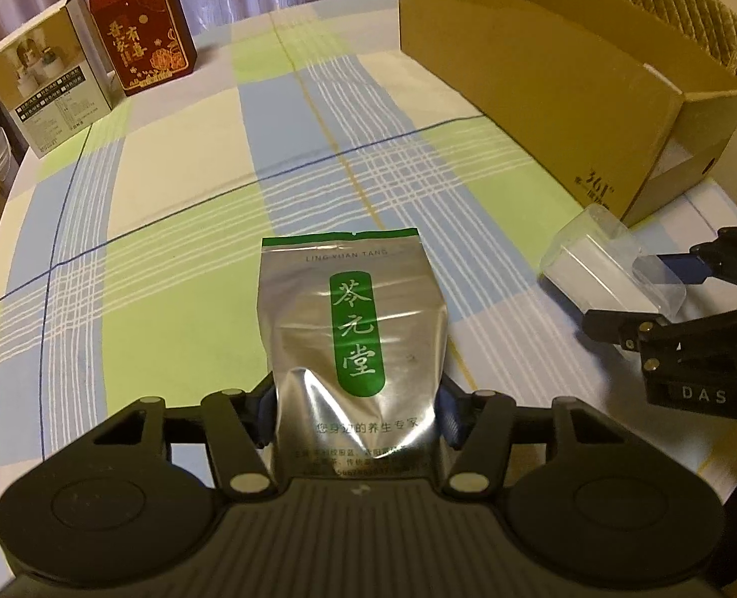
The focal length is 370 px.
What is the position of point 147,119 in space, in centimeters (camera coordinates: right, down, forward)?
(-26.3, -21.3, 35.4)

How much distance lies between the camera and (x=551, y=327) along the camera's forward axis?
0.210 meters

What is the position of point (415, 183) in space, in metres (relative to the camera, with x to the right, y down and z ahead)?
(0.036, -0.088, 0.274)

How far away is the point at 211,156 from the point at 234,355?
0.200 m

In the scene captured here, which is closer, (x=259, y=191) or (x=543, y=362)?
(x=543, y=362)

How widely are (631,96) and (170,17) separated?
19.29 inches

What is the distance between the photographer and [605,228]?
0.599ft

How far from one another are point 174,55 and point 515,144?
1.415ft

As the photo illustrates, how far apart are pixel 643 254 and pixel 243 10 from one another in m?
1.537

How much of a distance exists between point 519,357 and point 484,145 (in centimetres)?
19.1

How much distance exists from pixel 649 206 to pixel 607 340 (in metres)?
0.147

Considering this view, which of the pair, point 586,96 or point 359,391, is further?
point 586,96

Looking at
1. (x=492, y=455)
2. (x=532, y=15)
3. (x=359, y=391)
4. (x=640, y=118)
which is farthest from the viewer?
(x=532, y=15)

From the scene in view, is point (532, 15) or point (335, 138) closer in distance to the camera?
point (532, 15)

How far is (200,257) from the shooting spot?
25.0cm

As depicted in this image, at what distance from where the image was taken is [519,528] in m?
0.048

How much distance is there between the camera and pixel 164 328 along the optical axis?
22.3 cm

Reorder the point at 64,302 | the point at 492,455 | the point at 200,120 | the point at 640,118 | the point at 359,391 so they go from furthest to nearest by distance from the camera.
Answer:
the point at 200,120 → the point at 64,302 → the point at 640,118 → the point at 359,391 → the point at 492,455

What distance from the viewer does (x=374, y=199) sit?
268 mm

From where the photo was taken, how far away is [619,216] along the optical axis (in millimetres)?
222

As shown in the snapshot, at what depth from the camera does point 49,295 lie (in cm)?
24.1

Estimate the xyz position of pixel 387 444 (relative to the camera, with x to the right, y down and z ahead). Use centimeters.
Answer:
(0.7, 5.2, 12.7)

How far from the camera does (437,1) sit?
27.4cm
